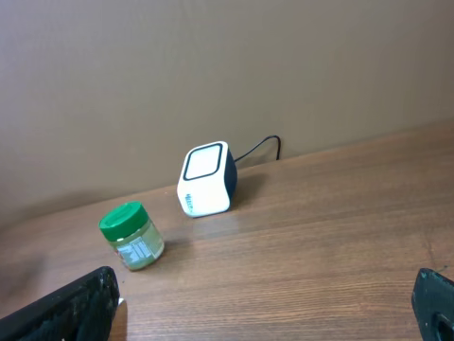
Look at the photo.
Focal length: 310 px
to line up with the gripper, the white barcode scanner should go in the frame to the right.
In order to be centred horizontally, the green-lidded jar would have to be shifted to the right.
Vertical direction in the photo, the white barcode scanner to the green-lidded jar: down.
